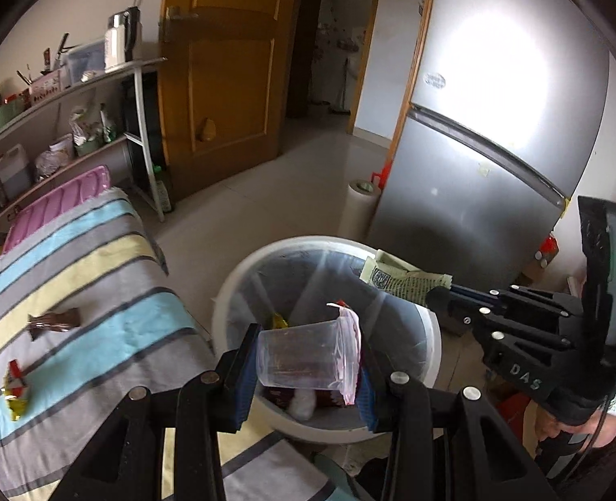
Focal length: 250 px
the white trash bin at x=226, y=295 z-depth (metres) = 0.24
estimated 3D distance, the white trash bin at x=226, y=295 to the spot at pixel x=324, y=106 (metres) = 3.19
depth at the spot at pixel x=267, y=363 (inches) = 5
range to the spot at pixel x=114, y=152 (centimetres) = 89
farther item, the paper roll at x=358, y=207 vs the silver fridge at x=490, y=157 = paper roll
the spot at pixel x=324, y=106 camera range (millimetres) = 2804
